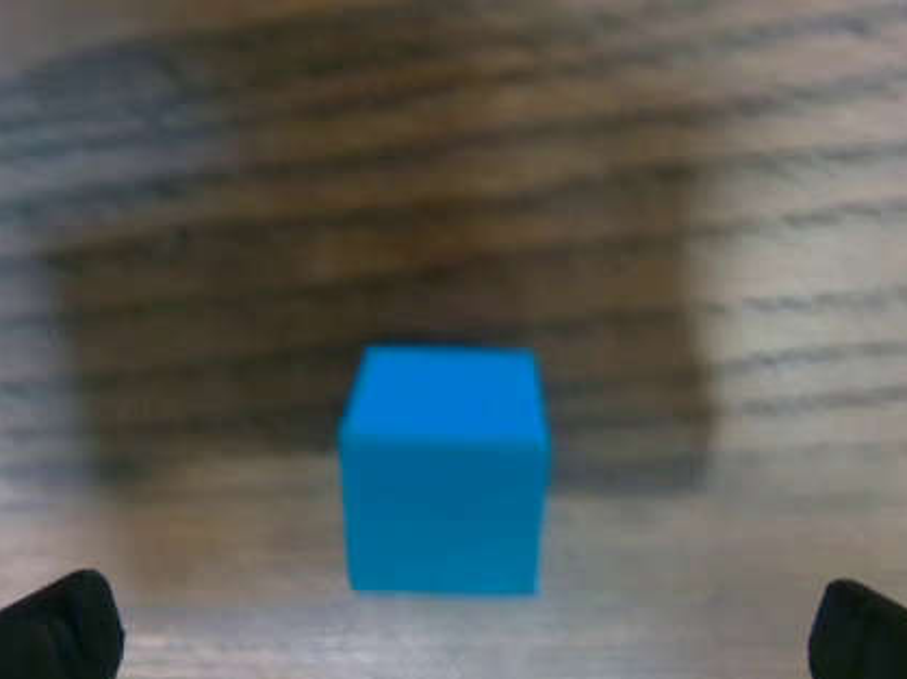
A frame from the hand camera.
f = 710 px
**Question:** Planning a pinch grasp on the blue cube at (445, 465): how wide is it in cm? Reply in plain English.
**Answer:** roughly 2.6 centimetres

